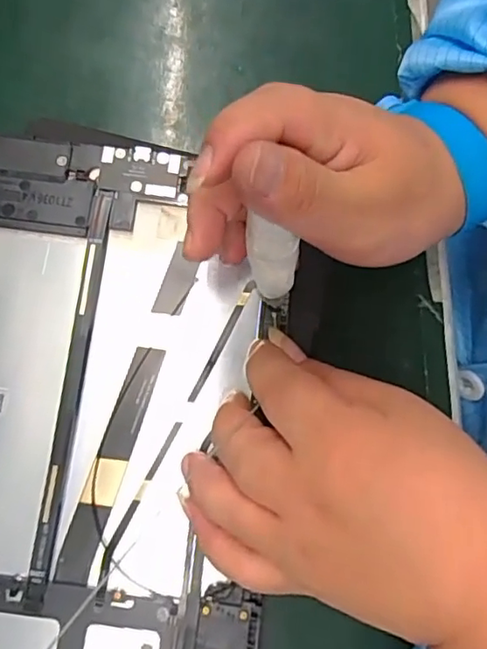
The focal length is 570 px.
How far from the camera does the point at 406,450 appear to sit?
19.2 centimetres

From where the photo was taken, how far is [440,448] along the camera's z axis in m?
0.196

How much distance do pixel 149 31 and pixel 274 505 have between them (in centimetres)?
24.5

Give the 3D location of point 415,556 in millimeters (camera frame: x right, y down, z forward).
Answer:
(53, 70, 190)

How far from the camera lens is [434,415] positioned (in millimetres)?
215

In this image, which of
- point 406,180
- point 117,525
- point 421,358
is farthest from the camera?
point 421,358

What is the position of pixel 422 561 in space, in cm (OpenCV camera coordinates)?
(5.5, 7.1, 19.0)

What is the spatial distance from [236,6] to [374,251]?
0.185 metres

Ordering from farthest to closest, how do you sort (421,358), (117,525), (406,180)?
(421,358), (117,525), (406,180)

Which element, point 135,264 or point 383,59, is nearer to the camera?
point 135,264

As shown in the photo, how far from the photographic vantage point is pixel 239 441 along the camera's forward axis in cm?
21.7

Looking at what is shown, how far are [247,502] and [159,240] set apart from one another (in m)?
0.115

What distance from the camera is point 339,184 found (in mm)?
178

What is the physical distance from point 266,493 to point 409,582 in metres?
0.052

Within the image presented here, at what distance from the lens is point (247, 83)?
29.0 centimetres

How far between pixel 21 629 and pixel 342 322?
0.597 feet

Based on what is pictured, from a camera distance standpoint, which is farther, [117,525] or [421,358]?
[421,358]

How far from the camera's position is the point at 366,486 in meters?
0.193

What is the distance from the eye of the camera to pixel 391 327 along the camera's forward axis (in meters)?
0.282

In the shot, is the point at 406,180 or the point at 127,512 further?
the point at 127,512

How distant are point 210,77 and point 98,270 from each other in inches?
4.86

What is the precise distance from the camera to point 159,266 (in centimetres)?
25.4

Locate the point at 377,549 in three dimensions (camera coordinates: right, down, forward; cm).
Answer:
(4.2, 6.9, 19.4)
